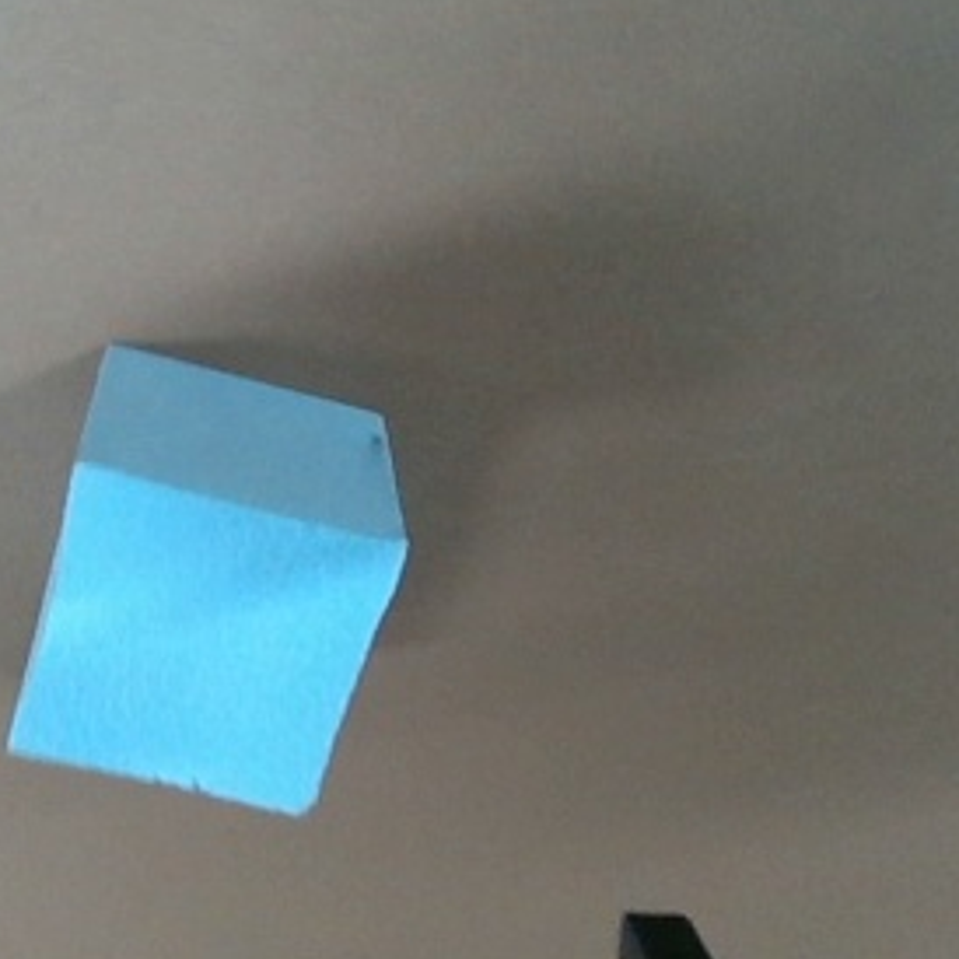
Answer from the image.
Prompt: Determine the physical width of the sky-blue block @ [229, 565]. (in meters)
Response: 0.056 m

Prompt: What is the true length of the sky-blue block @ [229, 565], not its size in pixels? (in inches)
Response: 3.1 in

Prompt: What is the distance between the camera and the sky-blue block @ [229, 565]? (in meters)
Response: 0.231 m

